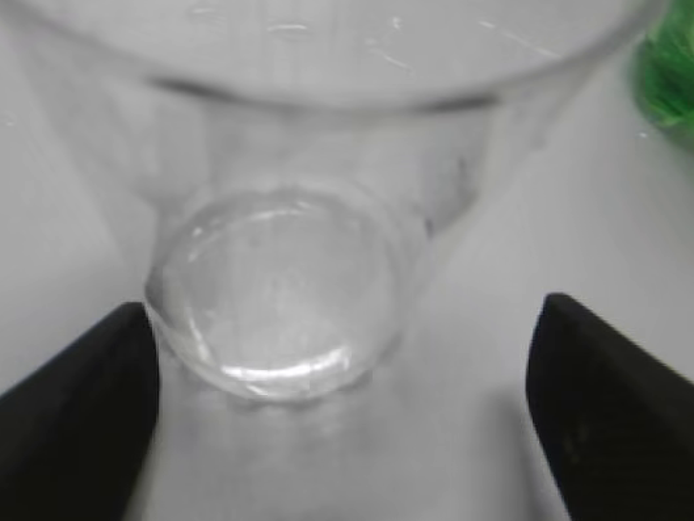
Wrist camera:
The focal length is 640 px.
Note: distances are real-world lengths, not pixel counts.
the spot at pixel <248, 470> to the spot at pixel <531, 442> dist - 0.051 m
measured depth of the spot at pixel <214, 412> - 0.117 m
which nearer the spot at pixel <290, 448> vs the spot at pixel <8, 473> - The spot at pixel <8, 473>
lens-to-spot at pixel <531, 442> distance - 0.119 m
